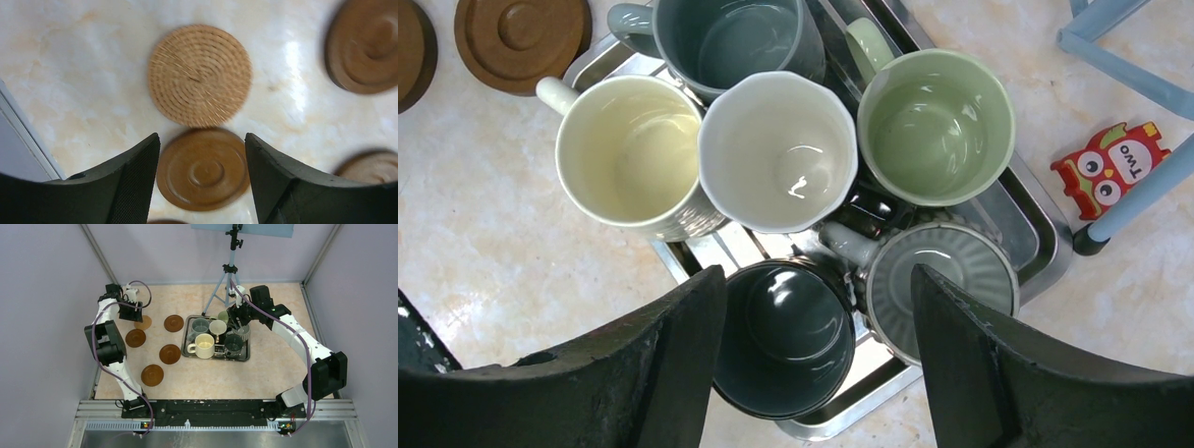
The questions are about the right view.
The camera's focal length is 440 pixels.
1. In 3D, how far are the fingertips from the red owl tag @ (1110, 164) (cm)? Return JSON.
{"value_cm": 25.7}
